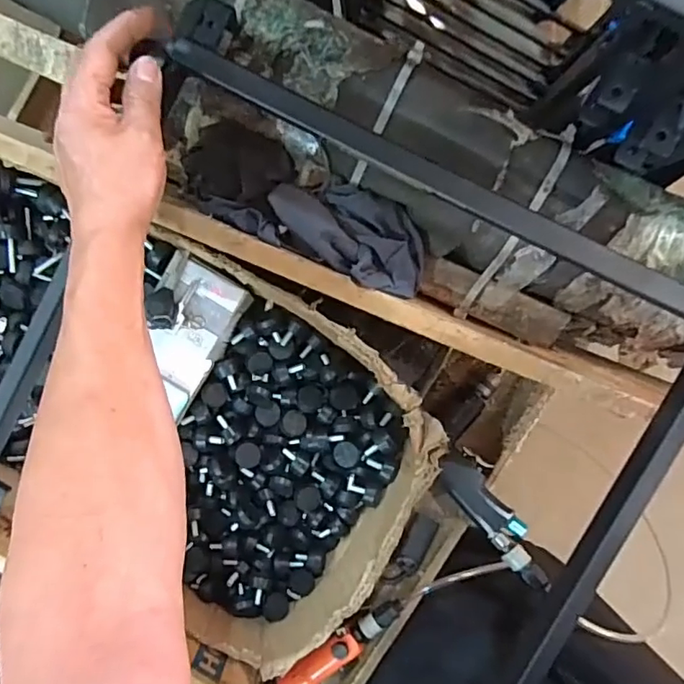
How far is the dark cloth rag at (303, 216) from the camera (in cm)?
48.4
